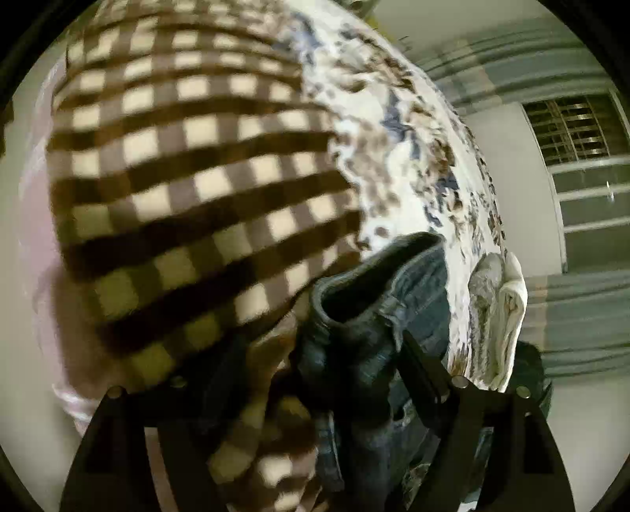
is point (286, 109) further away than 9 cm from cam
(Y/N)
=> Y
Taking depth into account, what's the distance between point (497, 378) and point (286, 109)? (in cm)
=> 64.1 cm
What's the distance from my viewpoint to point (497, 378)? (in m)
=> 0.409 m
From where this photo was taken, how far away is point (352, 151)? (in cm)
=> 17.1 cm
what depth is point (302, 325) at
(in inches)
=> 4.8 in
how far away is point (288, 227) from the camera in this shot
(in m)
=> 0.127 m
